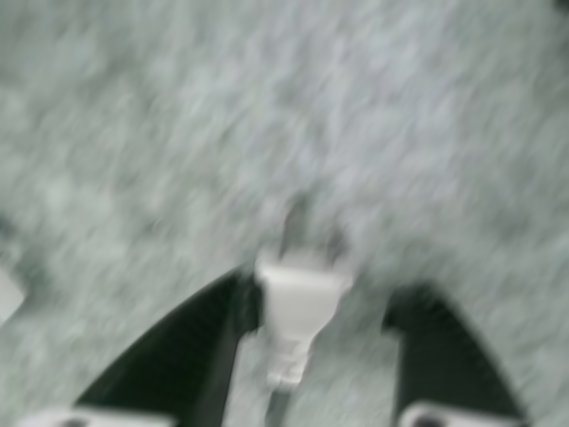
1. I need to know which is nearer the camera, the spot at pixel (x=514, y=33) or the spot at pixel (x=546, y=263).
The spot at pixel (x=514, y=33)
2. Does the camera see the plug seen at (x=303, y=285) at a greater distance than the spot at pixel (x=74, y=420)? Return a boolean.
True
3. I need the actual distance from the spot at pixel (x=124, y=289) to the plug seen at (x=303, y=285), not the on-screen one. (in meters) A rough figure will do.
0.05m
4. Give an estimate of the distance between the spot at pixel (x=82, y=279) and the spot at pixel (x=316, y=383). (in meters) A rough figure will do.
0.08m
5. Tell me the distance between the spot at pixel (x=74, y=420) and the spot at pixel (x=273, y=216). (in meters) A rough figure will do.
0.07m
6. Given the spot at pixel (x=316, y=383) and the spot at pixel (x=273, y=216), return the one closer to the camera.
The spot at pixel (x=273, y=216)
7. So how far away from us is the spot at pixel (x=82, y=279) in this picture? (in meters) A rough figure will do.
0.13m
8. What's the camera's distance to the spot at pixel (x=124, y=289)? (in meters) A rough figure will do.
0.13m
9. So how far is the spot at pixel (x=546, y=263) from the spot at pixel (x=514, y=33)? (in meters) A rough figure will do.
0.07m
